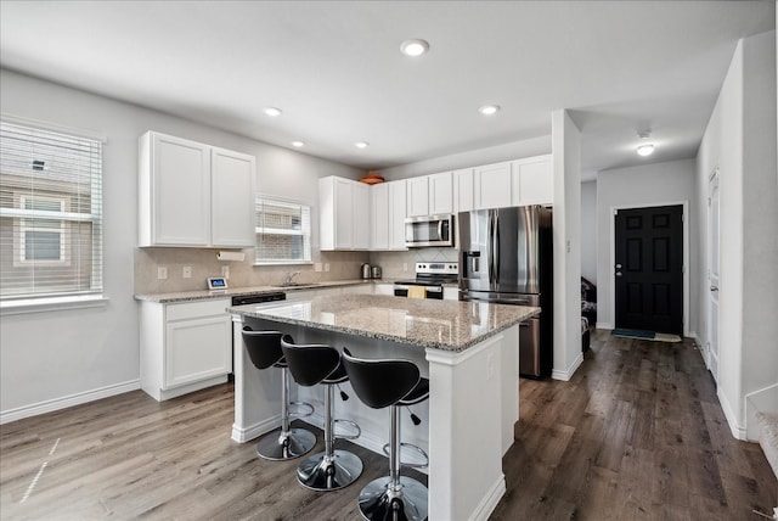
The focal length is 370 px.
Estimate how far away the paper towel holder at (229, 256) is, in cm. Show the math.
Edge pixels: (216, 255), (245, 256)
Physical span ≈ 32.3 cm
Span in pixels = √((245 − 216)² + (256 − 255)²) = 29 px
Depth = focal length × physical span ÷ span in pixels = 370 × 32.3 ÷ 29 = 412.1 cm
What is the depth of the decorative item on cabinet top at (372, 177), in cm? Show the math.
Edge pixels: (359, 180), (383, 176)
Physical span ≈ 38.3 cm
Span in pixels = √((383 − 359)² + (180 − 176)²) = 24 px
Depth = focal length × physical span ÷ span in pixels = 370 × 38.3 ÷ 24 = 590.5 cm
